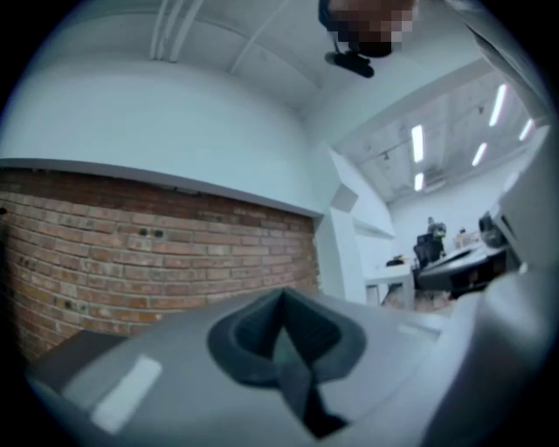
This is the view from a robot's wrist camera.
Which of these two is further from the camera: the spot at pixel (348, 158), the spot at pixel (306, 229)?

The spot at pixel (348, 158)

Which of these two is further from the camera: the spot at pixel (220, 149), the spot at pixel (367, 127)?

The spot at pixel (367, 127)

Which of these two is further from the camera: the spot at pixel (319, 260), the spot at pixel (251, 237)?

The spot at pixel (319, 260)

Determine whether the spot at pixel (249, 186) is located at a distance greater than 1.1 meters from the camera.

No

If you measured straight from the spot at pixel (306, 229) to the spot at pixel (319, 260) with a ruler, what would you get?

Roughly 0.285 meters

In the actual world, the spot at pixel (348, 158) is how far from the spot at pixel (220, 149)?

Roughly 2.820 meters

